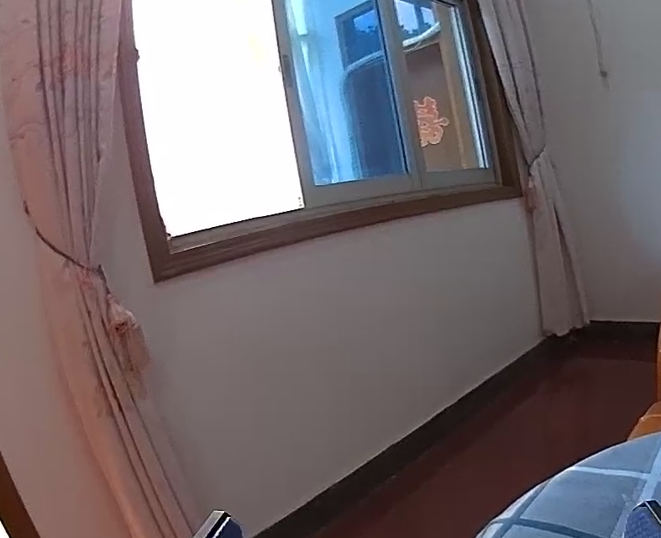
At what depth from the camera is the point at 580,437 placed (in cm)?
168.6

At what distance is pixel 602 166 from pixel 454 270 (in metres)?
1.100

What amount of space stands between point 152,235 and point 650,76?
2361 mm

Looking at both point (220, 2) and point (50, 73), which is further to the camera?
point (220, 2)

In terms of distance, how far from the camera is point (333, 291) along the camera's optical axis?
1617 millimetres

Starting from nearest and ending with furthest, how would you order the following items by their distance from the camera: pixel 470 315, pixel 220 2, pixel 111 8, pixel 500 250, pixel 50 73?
pixel 50 73 → pixel 111 8 → pixel 220 2 → pixel 470 315 → pixel 500 250

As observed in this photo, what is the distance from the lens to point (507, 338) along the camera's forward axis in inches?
90.27

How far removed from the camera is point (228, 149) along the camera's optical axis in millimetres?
1489

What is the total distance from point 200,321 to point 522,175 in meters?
1.814

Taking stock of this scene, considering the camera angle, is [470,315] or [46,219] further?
[470,315]

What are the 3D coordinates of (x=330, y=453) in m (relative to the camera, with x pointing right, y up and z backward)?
(-0.010, -0.570, -1.548)

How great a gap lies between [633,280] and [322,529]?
198.6cm

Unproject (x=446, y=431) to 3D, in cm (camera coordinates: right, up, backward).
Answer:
(44.9, -63.4, -192.3)

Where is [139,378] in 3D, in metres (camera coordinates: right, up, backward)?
(-0.424, -0.218, -1.061)

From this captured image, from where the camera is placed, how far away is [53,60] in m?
0.949

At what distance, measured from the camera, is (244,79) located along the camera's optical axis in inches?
60.59

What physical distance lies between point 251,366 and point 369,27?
1.408 metres

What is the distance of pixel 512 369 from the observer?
89.71 inches

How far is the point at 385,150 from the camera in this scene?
1.961 m

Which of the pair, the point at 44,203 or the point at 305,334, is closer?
the point at 44,203

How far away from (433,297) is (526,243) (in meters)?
0.803

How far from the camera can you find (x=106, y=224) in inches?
45.32

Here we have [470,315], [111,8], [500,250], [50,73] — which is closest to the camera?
[50,73]
